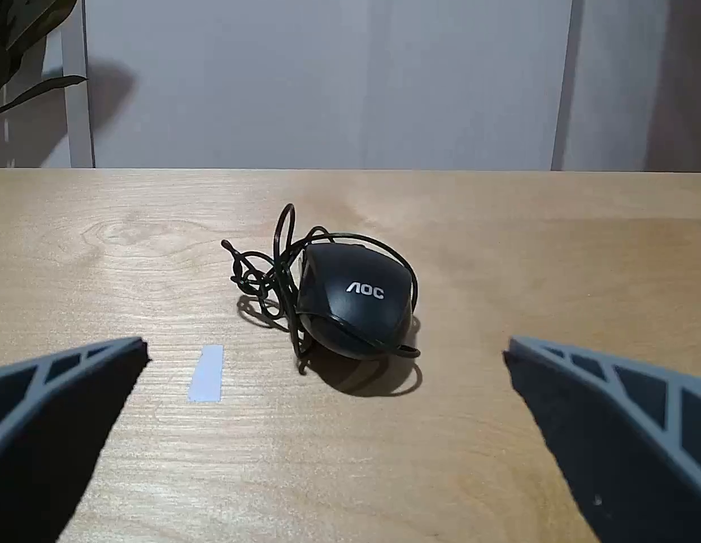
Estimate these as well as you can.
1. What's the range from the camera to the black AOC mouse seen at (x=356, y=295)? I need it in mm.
Maybe 247 millimetres.
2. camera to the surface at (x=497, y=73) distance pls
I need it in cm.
Roughly 138.6 centimetres.
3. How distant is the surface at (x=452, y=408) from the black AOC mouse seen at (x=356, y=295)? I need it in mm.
The distance is about 64 millimetres.
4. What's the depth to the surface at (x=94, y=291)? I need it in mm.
The depth is 324 millimetres.
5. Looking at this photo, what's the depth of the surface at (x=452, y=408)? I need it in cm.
24.4 centimetres.
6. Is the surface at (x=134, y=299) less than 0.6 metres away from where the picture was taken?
yes
